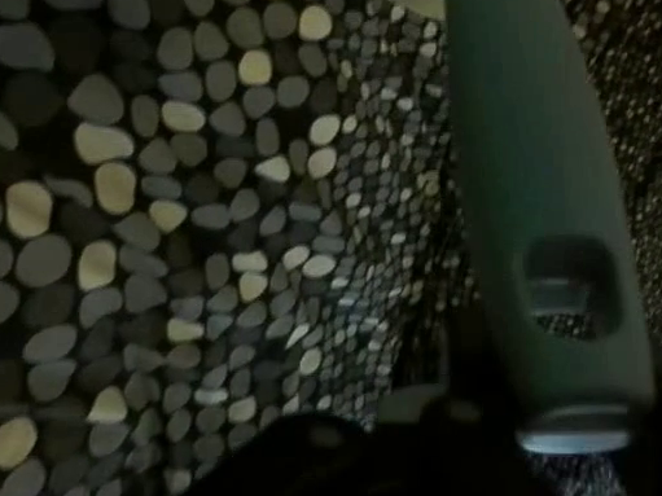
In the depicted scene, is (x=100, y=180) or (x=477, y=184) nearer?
(x=477, y=184)

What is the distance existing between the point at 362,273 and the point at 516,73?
0.507m

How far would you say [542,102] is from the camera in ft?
0.557

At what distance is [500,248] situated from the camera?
6.11 inches

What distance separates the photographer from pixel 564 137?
0.165m

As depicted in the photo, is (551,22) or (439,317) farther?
(439,317)

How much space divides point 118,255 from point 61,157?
7.3cm

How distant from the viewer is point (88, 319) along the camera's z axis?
534 millimetres

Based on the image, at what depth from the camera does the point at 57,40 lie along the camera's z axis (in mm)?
443

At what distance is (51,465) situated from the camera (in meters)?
0.575

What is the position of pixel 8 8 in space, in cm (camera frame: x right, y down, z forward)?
(-14.0, -10.4, 42.1)

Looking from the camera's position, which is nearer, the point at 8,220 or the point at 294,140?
the point at 8,220

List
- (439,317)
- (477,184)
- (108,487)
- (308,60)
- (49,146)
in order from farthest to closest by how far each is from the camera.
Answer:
(439,317) → (108,487) → (308,60) → (49,146) → (477,184)

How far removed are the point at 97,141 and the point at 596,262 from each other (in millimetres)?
370

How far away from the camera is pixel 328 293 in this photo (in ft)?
2.174

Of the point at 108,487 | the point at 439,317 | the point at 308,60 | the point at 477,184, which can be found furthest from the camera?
the point at 439,317

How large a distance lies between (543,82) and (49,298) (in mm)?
391

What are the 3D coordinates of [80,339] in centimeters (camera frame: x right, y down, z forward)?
(-14.0, 5.2, 53.9)

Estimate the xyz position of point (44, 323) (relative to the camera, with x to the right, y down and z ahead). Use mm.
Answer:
(-154, 41, 516)

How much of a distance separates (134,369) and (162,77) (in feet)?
0.612

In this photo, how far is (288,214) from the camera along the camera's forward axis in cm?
59.2

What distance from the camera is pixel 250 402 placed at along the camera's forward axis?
667 mm

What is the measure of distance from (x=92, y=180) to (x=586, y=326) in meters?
0.377
